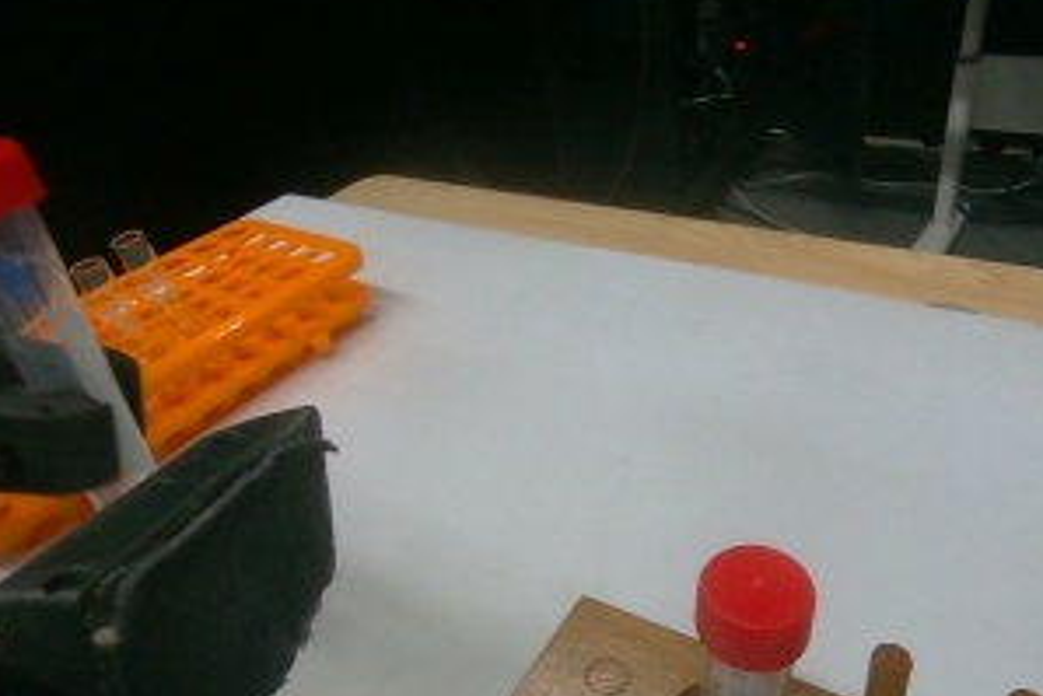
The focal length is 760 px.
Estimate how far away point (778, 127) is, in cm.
217.3
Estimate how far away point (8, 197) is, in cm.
14.5
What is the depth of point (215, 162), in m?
1.289
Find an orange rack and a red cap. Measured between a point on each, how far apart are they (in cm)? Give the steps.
Orange rack: pixel (239, 306), depth ~ 40.8 cm
Red cap: pixel (754, 596), depth ~ 13.0 cm
Offset in the image plane ~ 24.3 cm
Depth offset = 40.8 - 13.0 = 27.8 cm
Distance = sqrt(offset in the image plane**2 + depth offset**2) = sqrt(24.3**2 + 27.8**2) = 36.9 cm
